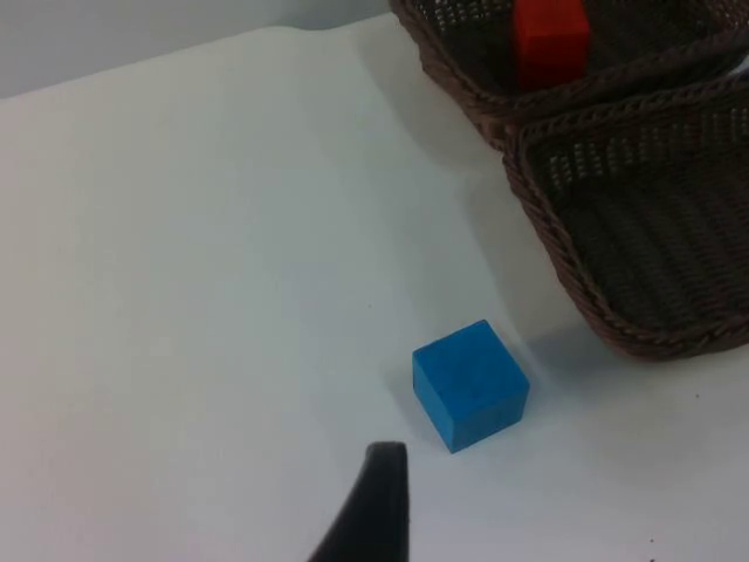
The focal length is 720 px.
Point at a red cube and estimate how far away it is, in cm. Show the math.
Position in the image: (550, 35)
Edge pixels: (514, 44), (589, 44)
Size in the image = 589 - 514 = 75 px
Actual size ≈ 5.5 cm
Depth = focal length · actual size / size in the image = 720 · 5.5 / 75 = 52.8 cm
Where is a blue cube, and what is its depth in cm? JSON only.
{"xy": [468, 384], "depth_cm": 39.9}
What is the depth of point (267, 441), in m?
0.440
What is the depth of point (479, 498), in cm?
41.3
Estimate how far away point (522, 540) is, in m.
0.399
